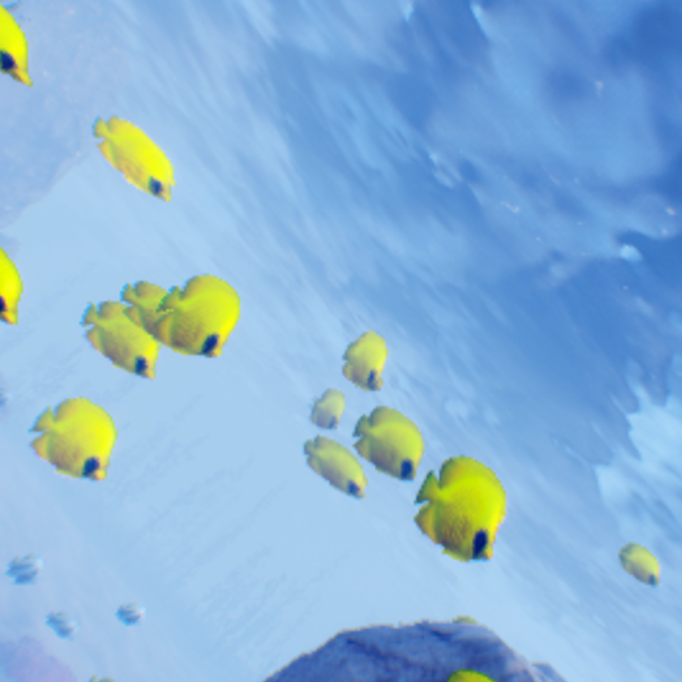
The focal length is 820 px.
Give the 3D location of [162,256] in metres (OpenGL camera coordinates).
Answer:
(-11.91, 6.02, -57.72)

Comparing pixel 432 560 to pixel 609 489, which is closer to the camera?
pixel 609 489

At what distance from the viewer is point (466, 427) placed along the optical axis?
26.8 m

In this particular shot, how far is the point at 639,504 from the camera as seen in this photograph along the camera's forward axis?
63.5ft

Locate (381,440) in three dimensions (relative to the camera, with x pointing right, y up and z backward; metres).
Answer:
(0.37, -0.78, -6.62)

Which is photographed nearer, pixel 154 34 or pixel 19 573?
pixel 19 573

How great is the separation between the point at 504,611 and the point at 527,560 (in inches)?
535

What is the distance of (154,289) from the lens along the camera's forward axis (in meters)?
5.86

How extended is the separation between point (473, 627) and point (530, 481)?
20097 mm

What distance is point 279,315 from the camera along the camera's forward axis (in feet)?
128

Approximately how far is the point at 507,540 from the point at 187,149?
19.8m

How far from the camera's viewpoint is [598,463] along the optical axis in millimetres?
19706

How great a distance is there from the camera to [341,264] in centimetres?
2569

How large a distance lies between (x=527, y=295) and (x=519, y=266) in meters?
0.84

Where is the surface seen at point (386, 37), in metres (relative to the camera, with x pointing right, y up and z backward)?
(0.89, 5.46, -14.27)

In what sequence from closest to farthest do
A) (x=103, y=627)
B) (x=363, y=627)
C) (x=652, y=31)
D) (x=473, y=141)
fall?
(x=363, y=627) → (x=652, y=31) → (x=473, y=141) → (x=103, y=627)

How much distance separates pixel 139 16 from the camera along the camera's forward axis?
82.4 feet

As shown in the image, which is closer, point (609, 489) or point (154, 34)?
point (609, 489)

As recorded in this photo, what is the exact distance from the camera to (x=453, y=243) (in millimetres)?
17910

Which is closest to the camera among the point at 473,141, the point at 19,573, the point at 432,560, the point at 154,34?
the point at 473,141

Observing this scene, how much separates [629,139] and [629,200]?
1199 mm

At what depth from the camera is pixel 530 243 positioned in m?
15.1

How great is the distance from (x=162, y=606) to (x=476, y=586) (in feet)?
55.1
